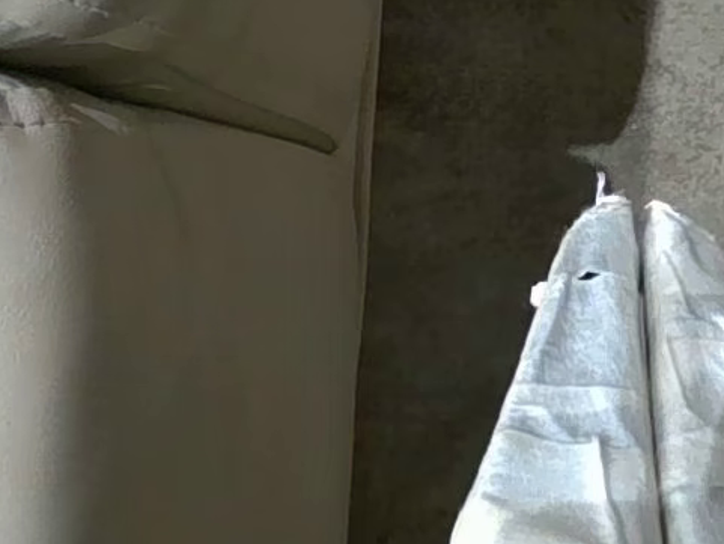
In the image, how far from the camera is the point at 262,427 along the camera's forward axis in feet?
0.918

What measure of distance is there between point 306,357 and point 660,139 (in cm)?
30.7

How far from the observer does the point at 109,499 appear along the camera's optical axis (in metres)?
0.190

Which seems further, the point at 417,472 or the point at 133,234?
the point at 417,472

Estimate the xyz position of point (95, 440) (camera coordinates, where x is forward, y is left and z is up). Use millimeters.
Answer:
(185, 46, -30)

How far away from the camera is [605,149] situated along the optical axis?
0.556 metres

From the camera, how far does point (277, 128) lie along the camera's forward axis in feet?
1.041

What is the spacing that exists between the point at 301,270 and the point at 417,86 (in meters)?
0.274

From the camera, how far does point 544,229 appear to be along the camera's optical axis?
56.7 cm

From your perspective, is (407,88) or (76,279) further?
(407,88)

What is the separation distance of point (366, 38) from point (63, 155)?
235mm

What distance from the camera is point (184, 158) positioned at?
235 mm

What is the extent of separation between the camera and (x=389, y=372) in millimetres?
589

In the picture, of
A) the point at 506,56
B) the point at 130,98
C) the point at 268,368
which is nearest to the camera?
the point at 130,98

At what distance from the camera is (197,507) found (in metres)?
0.233

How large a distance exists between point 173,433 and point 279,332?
0.276ft

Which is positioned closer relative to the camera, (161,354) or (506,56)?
(161,354)

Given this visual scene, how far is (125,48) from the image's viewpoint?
0.676 ft

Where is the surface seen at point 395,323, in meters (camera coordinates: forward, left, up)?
(0.587, -0.021, -0.031)

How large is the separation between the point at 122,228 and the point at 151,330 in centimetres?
2.3

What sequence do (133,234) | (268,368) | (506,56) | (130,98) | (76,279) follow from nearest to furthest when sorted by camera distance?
(76,279) < (133,234) < (130,98) < (268,368) < (506,56)

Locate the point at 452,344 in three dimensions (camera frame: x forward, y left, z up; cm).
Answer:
(58.1, -5.4, -4.3)

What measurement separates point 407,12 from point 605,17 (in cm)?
11.6
